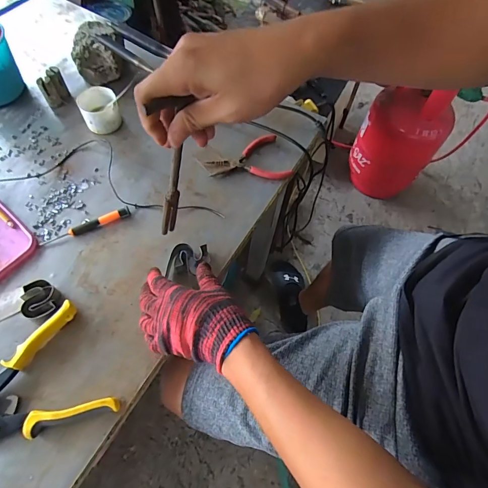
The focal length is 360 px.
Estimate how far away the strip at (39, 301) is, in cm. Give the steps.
Edge pixels: (21, 298), (64, 298)
True size parallel to the image plane ≈ 6.0 cm
Size in the image = 64 − 21 = 43 px
Distance = focal length × true size ÷ size in the image = 360 × 6.0 ÷ 43 = 50.2 cm
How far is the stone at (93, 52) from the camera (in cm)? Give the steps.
Edge pixels: (96, 20), (96, 85)
True size parallel to the image plane ≈ 12.8 cm
Size in the image = 85 − 20 = 65 px
Distance = focal length × true size ÷ size in the image = 360 × 12.8 ÷ 65 = 70.9 cm
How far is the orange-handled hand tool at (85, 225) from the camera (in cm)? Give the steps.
Edge pixels: (39, 245), (129, 210)
True size parallel to the image plane ≈ 15.1 cm
Size in the image = √((129 − 39)² + (245 − 210)²) = 97 px
Distance = focal length × true size ÷ size in the image = 360 × 15.1 ÷ 97 = 56.0 cm
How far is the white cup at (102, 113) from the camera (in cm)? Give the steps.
Edge pixels: (89, 87), (110, 134)
True size parallel to the image plane ≈ 9.3 cm
Size in the image = √((110 − 89)² + (134 − 87)²) = 51 px
Distance = focal length × true size ÷ size in the image = 360 × 9.3 ÷ 51 = 65.6 cm
